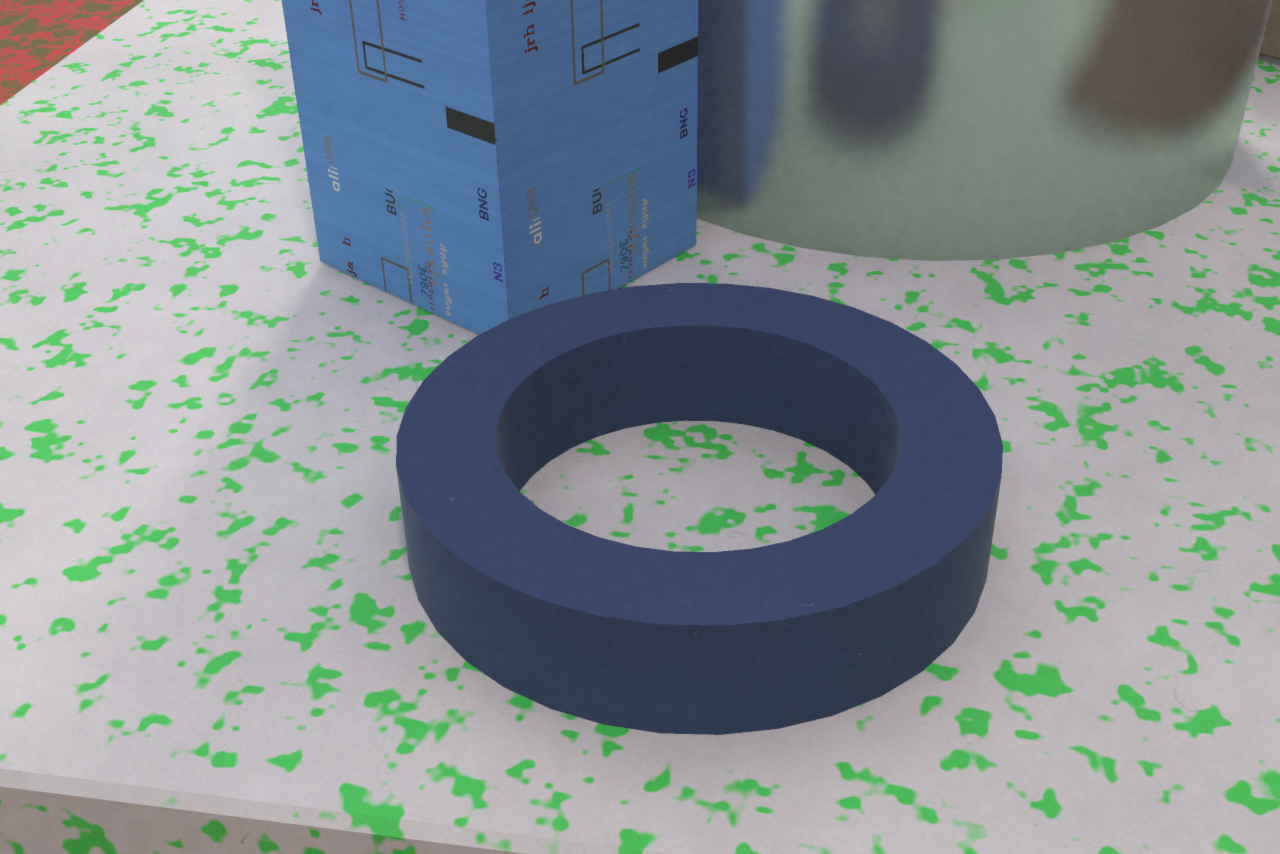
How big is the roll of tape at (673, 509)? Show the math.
Real size ≈ 10.4 cm
Edge pixels: (401, 509), (996, 509)
Size in pixels = 996 − 401 = 595 px
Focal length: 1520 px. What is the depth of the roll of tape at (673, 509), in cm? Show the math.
Distance = focal length × real size / size in pixels = 1520 × 10.4 / 595 = 26.6 cm
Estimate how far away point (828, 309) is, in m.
0.32
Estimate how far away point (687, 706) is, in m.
0.25
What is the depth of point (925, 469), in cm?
27.3
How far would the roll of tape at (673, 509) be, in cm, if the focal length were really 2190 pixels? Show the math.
Distance = focal length × real size / size in pixels = 2190 × 10.4 / 595 = 38.3 cm
